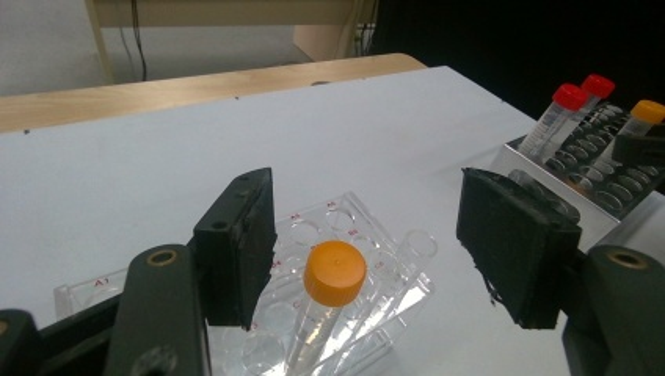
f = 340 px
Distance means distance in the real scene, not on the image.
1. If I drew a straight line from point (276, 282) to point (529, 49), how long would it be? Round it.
~42 inches.
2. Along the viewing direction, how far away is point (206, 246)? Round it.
~3 inches.
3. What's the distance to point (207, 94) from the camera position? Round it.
~17 inches.
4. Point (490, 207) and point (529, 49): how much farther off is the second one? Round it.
~34 inches.
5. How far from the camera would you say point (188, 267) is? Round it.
~3 inches.
